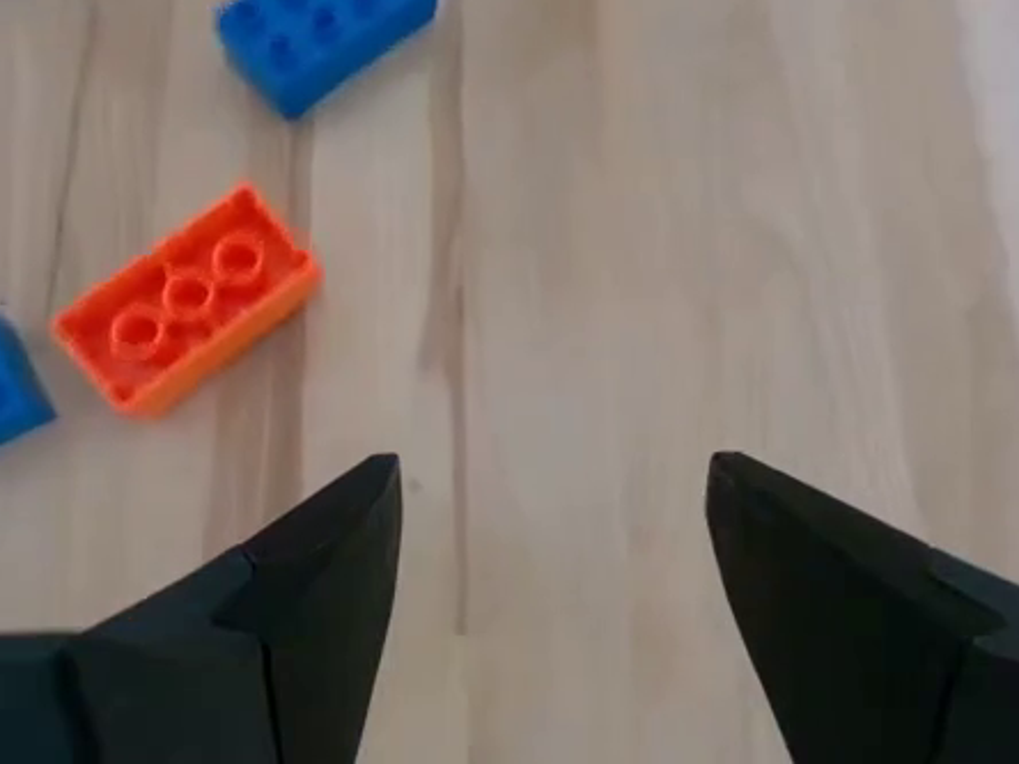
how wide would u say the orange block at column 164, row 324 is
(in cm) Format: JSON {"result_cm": 3.5}
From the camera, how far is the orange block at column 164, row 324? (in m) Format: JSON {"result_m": 0.195}
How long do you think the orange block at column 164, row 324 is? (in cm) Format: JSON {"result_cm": 6.4}
